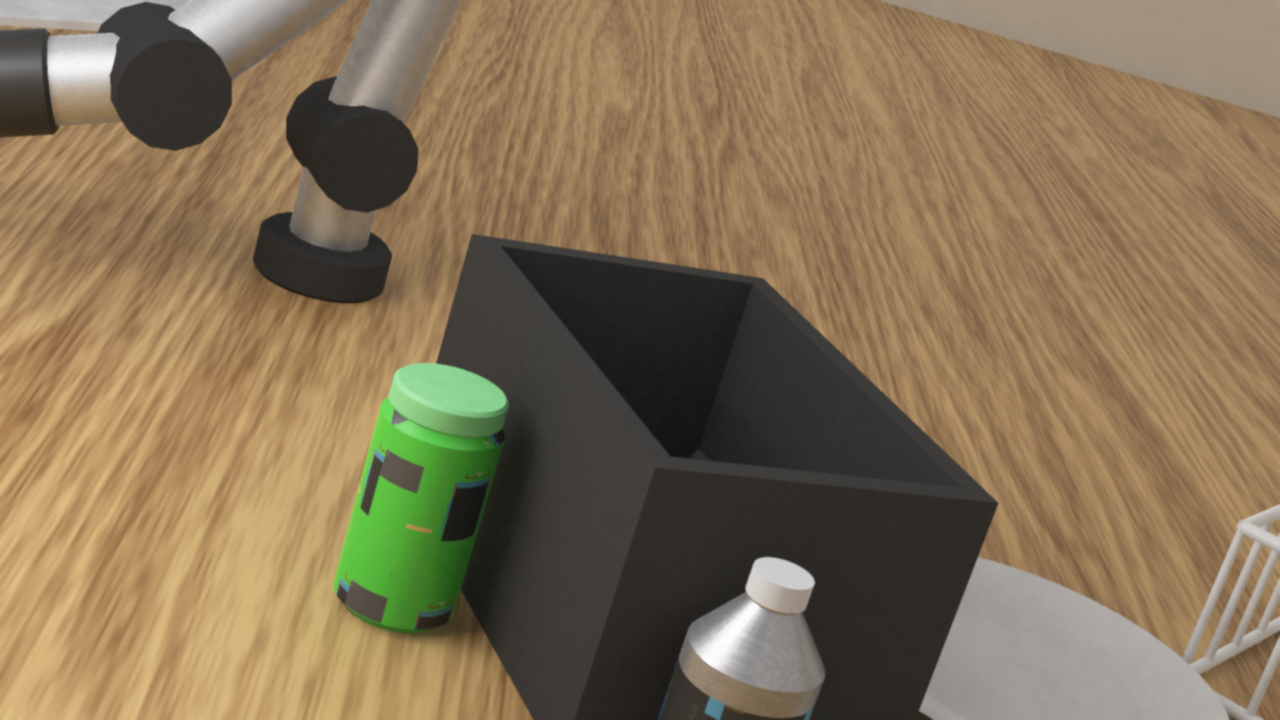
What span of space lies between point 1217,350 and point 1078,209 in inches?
18.40

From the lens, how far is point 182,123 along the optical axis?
4.580 ft

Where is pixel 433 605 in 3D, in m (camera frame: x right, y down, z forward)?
(-0.111, 0.132, 1.131)

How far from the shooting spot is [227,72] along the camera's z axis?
4.573ft

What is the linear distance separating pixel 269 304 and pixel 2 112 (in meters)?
0.243

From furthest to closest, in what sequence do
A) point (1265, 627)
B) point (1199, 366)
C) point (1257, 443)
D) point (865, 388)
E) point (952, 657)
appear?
point (1199, 366) → point (1257, 443) → point (1265, 627) → point (952, 657) → point (865, 388)

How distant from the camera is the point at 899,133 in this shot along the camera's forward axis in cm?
270.9

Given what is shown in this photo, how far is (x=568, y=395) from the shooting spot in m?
1.099

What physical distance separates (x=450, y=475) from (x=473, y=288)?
173 millimetres

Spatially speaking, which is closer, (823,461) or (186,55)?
(823,461)

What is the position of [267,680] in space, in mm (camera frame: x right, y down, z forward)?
(-186, 160, 1053)

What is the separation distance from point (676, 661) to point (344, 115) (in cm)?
61.3

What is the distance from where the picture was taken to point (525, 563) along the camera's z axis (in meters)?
1.124

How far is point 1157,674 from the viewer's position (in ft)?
4.382

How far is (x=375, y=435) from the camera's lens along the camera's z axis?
1115 mm

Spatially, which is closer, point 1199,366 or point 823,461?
point 823,461

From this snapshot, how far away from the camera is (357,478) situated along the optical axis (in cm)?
129.9
